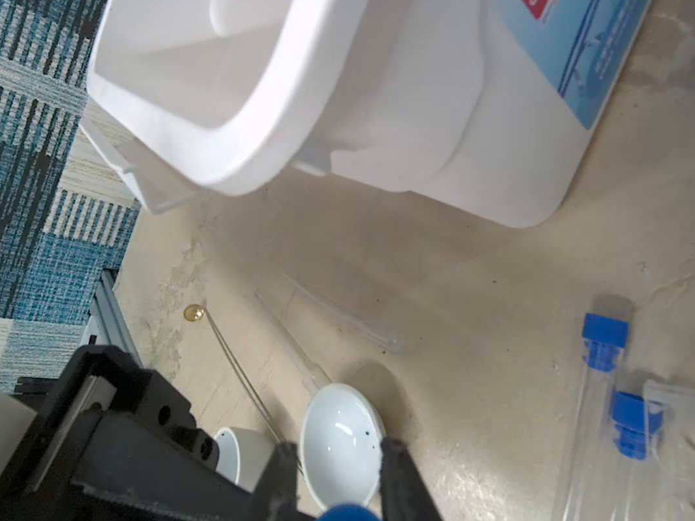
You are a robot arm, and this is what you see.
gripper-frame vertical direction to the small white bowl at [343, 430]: down
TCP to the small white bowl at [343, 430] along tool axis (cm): 12.4
